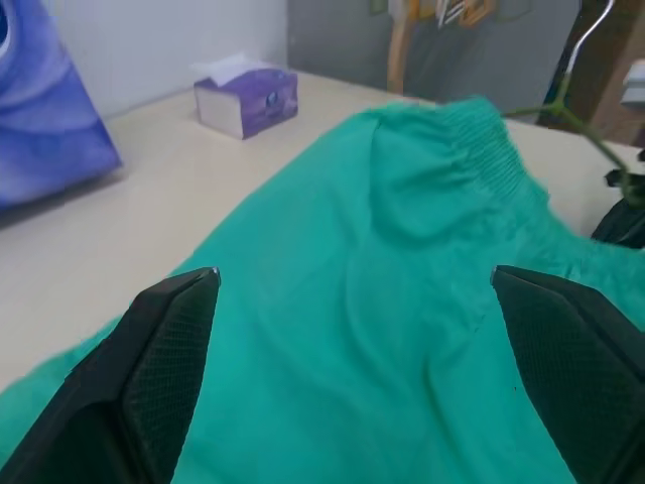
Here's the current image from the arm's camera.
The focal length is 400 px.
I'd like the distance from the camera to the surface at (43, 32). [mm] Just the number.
335
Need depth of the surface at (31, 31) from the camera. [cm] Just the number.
32.7
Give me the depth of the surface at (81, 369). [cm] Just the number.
6.2
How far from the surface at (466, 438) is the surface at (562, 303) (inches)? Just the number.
6.4
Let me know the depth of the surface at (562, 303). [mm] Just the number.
75
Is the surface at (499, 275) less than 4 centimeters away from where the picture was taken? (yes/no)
no
